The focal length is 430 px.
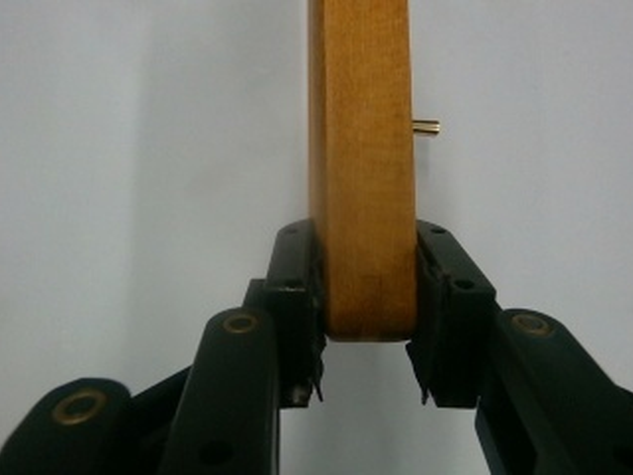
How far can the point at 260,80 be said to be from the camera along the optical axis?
0.21 meters

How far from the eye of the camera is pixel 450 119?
23.8cm

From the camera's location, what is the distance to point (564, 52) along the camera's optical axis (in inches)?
10.47

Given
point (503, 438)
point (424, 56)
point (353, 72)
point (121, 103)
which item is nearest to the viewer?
point (503, 438)

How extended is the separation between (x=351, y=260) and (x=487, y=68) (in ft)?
0.72

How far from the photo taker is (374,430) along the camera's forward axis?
206 millimetres

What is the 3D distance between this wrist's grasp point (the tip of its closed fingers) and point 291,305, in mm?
45

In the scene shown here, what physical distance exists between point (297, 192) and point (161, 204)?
0.06 metres

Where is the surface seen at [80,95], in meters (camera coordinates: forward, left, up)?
(0.189, 0.104, 0.062)

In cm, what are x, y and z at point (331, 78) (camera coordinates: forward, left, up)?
(8.2, -0.3, 3.0)

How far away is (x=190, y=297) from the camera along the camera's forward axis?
19.1cm

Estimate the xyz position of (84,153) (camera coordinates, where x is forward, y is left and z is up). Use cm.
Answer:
(18.6, 10.1, 3.7)

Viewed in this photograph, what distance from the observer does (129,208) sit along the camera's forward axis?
18.9cm

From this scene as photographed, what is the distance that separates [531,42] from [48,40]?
0.855ft

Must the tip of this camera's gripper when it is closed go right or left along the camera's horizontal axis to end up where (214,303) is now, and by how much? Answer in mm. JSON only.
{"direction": "left", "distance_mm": 55}

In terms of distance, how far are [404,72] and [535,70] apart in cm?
21.9

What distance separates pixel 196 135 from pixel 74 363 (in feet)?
0.36

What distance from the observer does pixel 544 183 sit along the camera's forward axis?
25.0cm

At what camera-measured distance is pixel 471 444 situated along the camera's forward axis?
0.714ft

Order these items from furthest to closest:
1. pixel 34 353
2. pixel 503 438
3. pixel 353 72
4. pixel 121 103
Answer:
1. pixel 121 103
2. pixel 34 353
3. pixel 353 72
4. pixel 503 438

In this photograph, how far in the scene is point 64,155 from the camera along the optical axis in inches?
7.26

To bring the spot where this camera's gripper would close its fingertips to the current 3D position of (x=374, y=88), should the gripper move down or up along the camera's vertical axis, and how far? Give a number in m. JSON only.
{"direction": "up", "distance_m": 0.035}

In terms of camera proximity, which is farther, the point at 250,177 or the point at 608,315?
the point at 608,315

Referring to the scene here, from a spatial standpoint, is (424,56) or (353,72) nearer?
(353,72)

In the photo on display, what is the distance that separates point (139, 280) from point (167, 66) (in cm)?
10.0

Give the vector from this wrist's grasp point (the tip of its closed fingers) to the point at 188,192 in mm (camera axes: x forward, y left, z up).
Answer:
(84, 67, 27)
